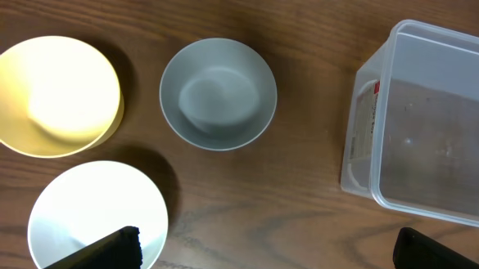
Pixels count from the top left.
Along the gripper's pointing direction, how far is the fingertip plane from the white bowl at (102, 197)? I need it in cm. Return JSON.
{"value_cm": 16.1}
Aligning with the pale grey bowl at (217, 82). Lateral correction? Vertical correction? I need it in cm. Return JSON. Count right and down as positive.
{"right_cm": -5.5, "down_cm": -0.1}
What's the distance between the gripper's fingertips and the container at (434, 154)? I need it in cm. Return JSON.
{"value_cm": 34.5}
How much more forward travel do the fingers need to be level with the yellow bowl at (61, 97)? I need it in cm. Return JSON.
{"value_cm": 21.6}
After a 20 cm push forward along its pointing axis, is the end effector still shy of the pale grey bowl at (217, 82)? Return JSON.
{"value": true}
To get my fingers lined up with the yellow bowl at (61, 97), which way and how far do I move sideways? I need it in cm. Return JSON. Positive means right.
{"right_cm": -22.5}
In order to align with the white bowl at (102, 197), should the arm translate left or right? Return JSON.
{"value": "left"}
